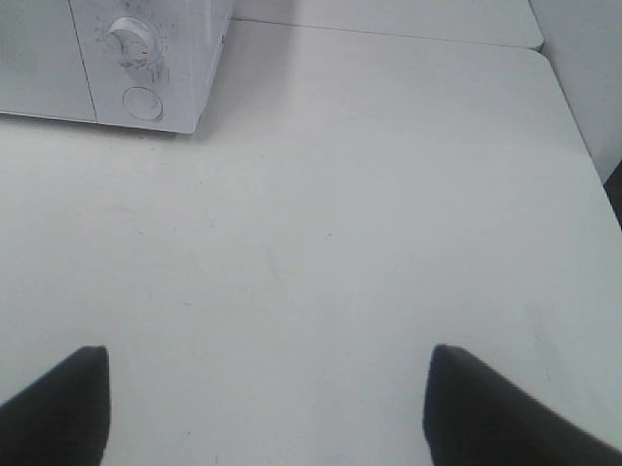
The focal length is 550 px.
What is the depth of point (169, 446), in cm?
34.9
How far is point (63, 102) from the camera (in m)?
0.51
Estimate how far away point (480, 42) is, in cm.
68.4
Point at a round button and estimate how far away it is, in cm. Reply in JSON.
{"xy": [142, 101], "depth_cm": 49.3}
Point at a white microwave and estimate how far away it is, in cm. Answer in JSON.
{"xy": [124, 63], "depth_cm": 44.5}
